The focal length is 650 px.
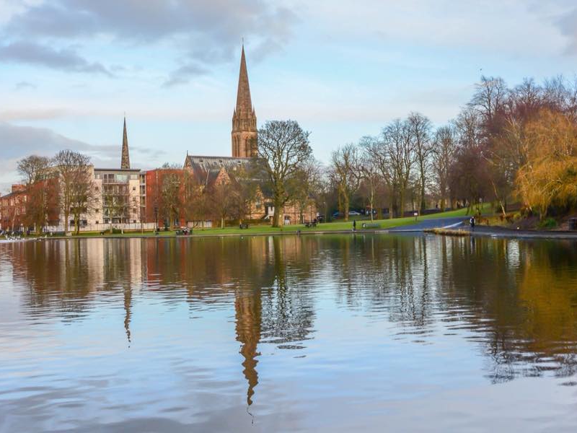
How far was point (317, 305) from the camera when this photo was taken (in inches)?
673

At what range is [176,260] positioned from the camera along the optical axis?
36.6 m

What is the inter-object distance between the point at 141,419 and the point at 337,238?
58514 mm

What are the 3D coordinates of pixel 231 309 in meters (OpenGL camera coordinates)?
(-1.44, -2.37, -16.57)

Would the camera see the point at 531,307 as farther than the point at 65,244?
No

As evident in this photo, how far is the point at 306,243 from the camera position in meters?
55.1

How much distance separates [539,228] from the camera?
5532 cm

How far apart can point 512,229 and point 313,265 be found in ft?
114

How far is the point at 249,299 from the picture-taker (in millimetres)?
18480

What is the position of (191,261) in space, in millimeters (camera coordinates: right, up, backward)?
(-5277, -2452, -35486)

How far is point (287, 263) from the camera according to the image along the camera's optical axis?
32569mm

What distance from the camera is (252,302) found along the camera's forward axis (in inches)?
709

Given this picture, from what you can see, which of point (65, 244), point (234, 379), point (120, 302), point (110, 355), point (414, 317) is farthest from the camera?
point (65, 244)

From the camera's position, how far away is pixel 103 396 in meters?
8.95

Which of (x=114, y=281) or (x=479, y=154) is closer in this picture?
(x=114, y=281)

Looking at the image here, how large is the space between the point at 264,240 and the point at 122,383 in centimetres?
5562

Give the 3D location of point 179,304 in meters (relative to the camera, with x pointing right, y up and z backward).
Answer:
(-2.99, -2.40, -17.84)

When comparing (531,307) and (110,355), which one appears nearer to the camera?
(110,355)

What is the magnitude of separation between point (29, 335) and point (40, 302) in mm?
5806

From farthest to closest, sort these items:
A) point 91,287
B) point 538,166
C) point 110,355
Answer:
point 538,166 > point 91,287 > point 110,355

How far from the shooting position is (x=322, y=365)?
34.2 feet

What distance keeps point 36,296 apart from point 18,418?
13.2 meters

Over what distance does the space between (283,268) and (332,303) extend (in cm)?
1212
